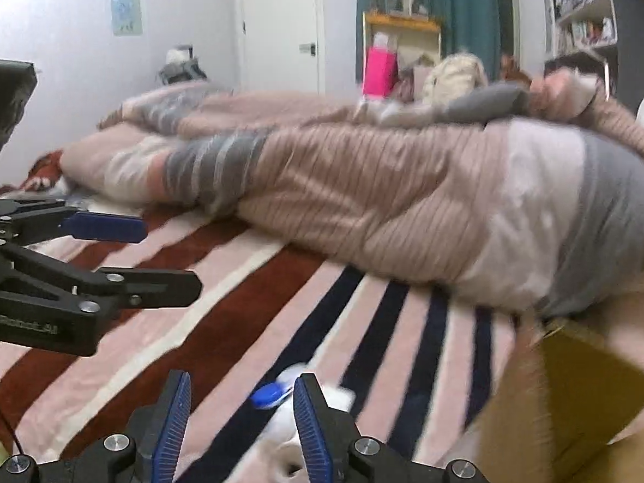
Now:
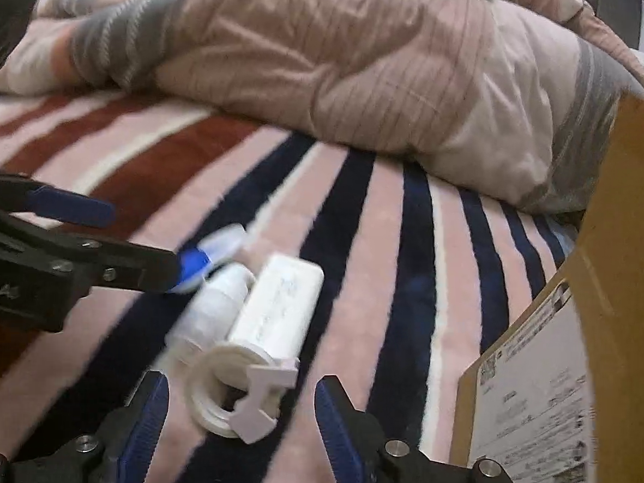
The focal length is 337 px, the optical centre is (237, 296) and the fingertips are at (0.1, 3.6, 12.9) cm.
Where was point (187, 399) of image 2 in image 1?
[269, 469]
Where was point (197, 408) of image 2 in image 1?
[274, 475]
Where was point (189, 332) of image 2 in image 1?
[270, 433]
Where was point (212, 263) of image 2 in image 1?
[285, 393]
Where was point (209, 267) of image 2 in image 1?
[284, 395]
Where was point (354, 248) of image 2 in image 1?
[377, 376]
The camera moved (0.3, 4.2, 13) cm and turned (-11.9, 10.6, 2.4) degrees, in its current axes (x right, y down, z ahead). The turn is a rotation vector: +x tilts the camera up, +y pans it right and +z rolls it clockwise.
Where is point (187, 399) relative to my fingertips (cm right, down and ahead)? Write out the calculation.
Same point in image 1: (269, 469)
Lens distortion: too large to triangulate
Depth by eye ≈ 14.3 cm
Right of the camera ≈ -2.2 cm
Down from the camera ≈ 4.6 cm
From the fingertips = (right, down, depth) - fingertips = (-2.2, 4.6, 14.3) - (0.1, 3.6, 12.9) = (-2.3, 1.0, 1.4) cm
If I closed now, would that point be between the fingertips? maybe
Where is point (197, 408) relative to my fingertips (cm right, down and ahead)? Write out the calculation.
Same point in image 1: (274, 475)
Lens distortion: too large to triangulate
Depth by eye ≈ 14.1 cm
Right of the camera ≈ -1.7 cm
Down from the camera ≈ 4.9 cm
From the fingertips = (right, down, depth) - fingertips = (-1.7, 4.9, 14.1) - (0.1, 3.6, 12.9) = (-1.8, 1.3, 1.2) cm
If I closed now, would that point be between the fingertips? maybe
